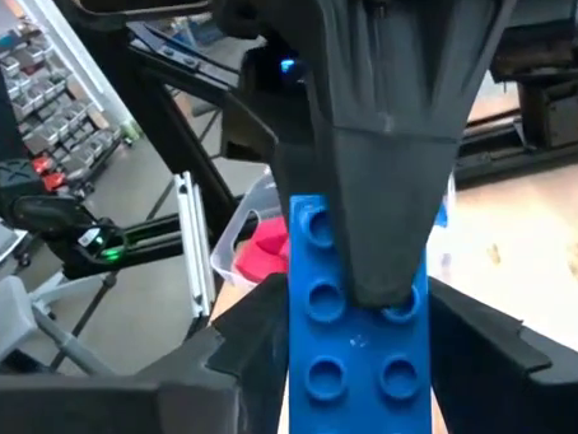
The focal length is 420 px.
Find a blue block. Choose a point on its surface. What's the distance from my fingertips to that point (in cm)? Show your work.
Where the fingertips would meet: pixel (356, 290), depth ≈ 10.9 cm
Blue block: pixel (358, 349), depth ≈ 8.9 cm
Forward = object depth − fingertip depth = 8.9 − 10.9 = -2.0 cm
Right of the fingertips ≈ -0.1 cm
Down from the fingertips ≈ 0.9 cm
Straight-line distance = √(forward² + right² + down²) = √((-2.0)² + (-0.1)² + 0.9²) = 2.2 cm
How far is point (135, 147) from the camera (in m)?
4.01
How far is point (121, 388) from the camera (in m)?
0.04
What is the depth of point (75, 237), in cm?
55.1
